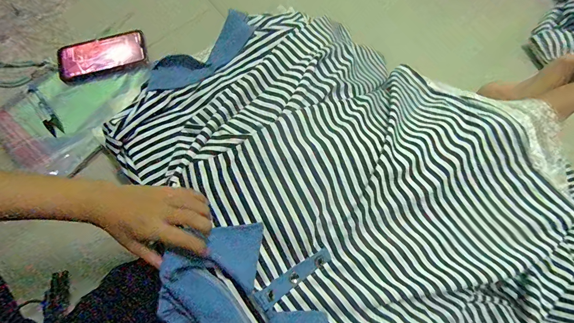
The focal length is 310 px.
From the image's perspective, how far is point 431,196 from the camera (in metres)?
0.428

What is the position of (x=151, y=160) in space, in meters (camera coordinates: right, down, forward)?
(-0.206, -0.002, 0.468)

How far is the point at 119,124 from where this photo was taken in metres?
0.471

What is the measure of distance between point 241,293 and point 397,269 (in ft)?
0.652

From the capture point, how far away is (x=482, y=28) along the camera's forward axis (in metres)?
0.803

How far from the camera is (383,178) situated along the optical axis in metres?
0.404

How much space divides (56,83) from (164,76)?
248mm

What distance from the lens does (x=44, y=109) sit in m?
0.571

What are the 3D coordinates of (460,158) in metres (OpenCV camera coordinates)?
(0.247, -0.004, 0.438)

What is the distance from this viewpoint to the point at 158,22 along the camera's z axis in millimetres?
1053

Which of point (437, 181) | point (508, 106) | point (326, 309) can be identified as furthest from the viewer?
point (508, 106)

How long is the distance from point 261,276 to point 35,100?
55.0cm

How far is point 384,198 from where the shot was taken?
1.335ft

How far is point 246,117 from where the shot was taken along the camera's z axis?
17.06 inches

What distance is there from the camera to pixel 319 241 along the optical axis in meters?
0.386

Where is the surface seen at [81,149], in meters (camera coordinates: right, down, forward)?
(-0.361, -0.021, 0.543)

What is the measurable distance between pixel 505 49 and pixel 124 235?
3.054ft

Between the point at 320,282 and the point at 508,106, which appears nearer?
the point at 320,282

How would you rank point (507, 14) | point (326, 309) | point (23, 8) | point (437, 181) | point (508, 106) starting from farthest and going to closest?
point (507, 14)
point (23, 8)
point (508, 106)
point (437, 181)
point (326, 309)

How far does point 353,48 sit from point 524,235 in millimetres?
390

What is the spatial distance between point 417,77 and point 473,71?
44.8cm

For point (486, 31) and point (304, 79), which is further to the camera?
point (486, 31)

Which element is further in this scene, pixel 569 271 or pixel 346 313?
pixel 569 271
